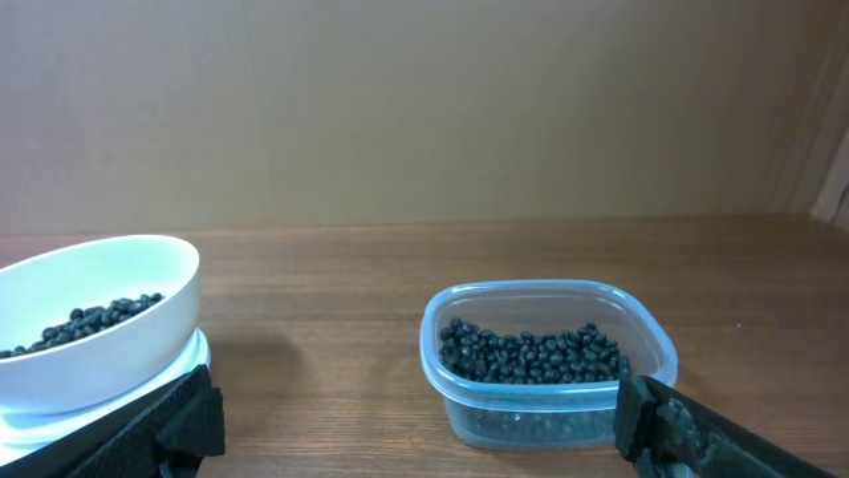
1. In this picture, the scale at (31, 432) is left of the gripper or right?
left
2. Tell me how much farther the gripper must advance to line up with the scale. Use inches.
about 4.8 inches
